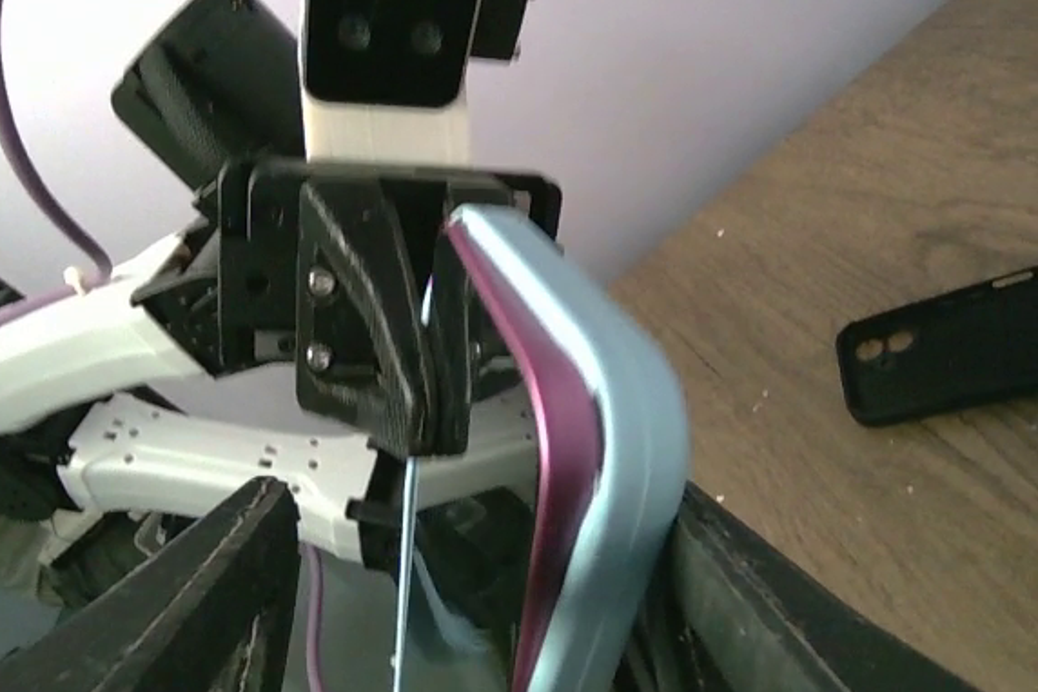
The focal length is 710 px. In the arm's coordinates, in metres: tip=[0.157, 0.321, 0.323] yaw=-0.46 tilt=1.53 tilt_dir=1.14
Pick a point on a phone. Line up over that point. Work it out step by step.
Phone: at (601, 384)
Spot straight below the gripper: below the image
Gap right in the image ≈ 0.028 m
Gap up in the image ≈ -0.004 m
Image right, in the arm's axes = (cos(yaw), sin(yaw)) = (cos(-0.46), sin(-0.46)) = (0.896, -0.444)
Image up, in the arm's axes = (-sin(yaw), cos(yaw)) = (0.444, 0.896)
Move = gap right × image right + gap up × image up = 0.028 × (0.896, -0.444) + (-0.004) × (0.444, 0.896) = (0.023, -0.016) m
New position = tip + move = (0.157, 0.321) + (0.023, -0.016) = (0.180, 0.305) m
Length of the move = √(0.023² + (-0.016)²) = 0.028 m
Lined up to begin with (within 0.02 m)? 0.028 ≥ 0.02, so no
